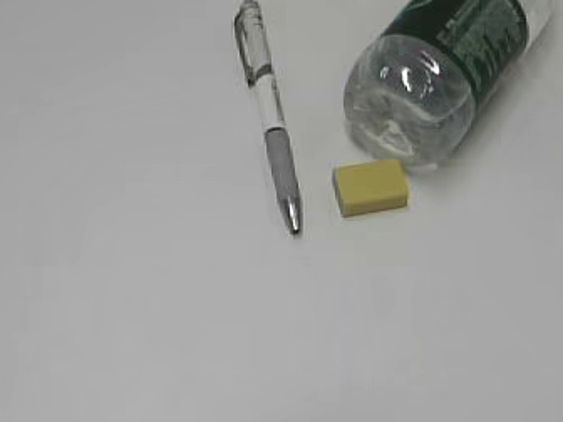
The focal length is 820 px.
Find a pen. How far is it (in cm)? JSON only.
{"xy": [268, 113], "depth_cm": 39.4}
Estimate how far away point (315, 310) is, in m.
0.360
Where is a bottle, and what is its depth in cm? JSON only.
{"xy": [458, 46], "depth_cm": 35.9}
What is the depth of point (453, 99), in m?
0.360
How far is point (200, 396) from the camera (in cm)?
33.9
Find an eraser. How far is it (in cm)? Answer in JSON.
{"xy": [369, 186], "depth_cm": 37.8}
